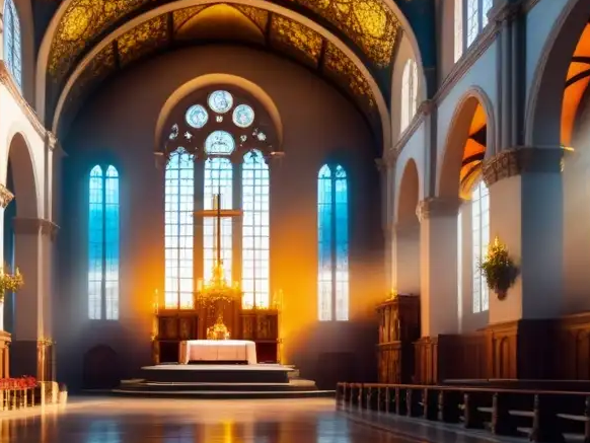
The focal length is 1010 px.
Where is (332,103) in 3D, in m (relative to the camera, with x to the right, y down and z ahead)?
(1.31, -4.22, 36.53)

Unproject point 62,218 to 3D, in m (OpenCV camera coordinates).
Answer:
(-8.04, -0.11, 34.57)

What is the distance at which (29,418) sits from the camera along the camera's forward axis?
16.6 meters

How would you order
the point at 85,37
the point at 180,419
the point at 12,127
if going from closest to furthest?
the point at 180,419, the point at 12,127, the point at 85,37

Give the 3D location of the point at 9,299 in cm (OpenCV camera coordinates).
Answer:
(-1002, 274, 3499)

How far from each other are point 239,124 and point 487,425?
23482mm

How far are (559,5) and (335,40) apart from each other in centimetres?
1472

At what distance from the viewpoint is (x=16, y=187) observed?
2825 cm

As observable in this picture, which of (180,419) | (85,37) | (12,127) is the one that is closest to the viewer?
(180,419)

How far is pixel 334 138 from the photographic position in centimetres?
3636

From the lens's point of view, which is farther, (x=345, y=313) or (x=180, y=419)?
(x=345, y=313)

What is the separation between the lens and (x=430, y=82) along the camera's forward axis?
26437 mm

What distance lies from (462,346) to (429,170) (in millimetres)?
4636

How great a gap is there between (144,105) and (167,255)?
5.43m

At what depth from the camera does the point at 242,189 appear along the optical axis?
36256mm

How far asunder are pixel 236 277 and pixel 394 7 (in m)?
12.4

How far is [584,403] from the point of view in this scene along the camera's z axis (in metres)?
12.0

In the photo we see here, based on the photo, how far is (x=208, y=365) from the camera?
94.0 feet

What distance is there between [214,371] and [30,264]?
6118mm

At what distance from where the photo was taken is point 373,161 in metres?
36.4

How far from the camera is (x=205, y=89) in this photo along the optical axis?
121 ft

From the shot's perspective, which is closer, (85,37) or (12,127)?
(12,127)

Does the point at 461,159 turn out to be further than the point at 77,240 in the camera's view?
No
